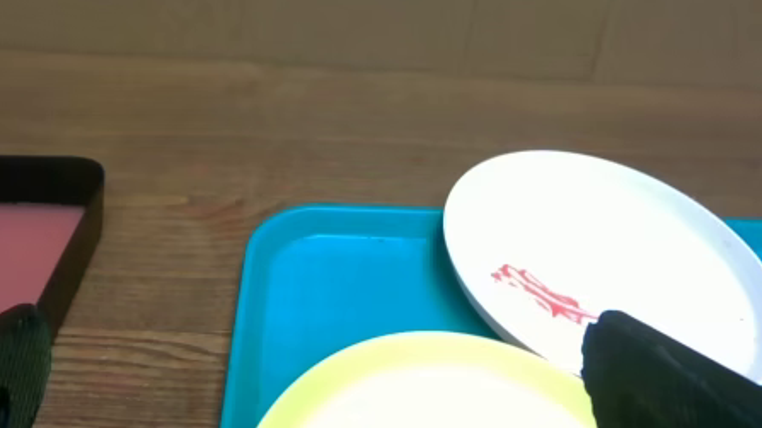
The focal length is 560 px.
The separation between the fingertips and the teal tray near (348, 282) measures 24 centimeters.
